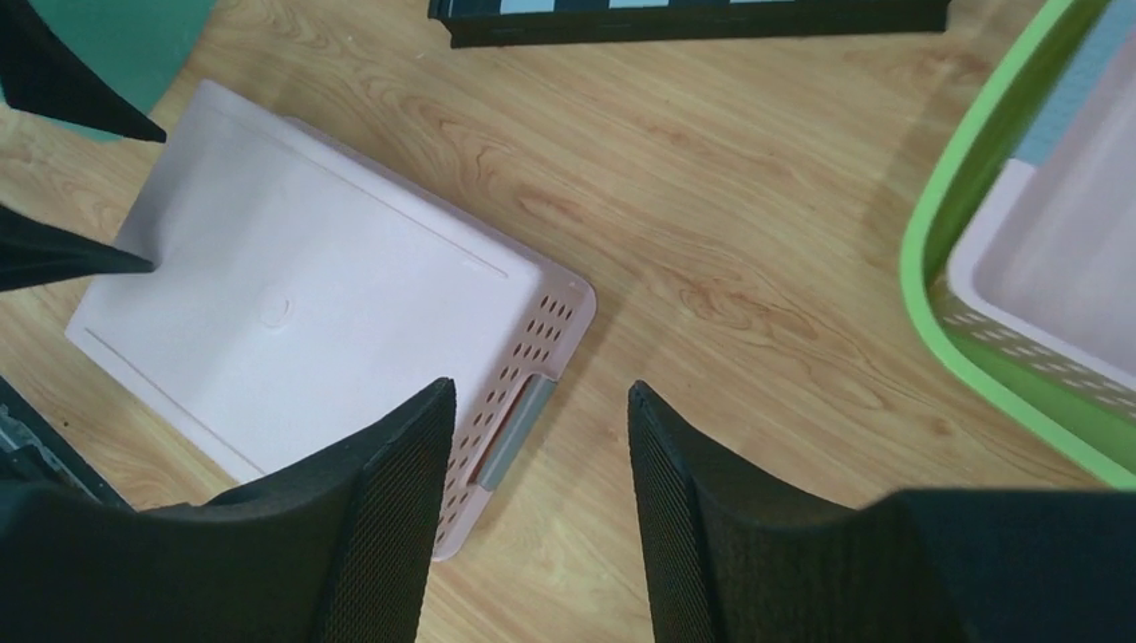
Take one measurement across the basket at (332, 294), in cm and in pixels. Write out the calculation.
Physical span ~ 28.6 cm
Edge pixels: (125, 221), (520, 440)
Span in the image = sqrt((520 - 125)**2 + (440 - 221)**2) = 452 px
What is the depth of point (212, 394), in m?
0.33
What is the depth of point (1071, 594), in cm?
3.0
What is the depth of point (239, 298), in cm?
33.5
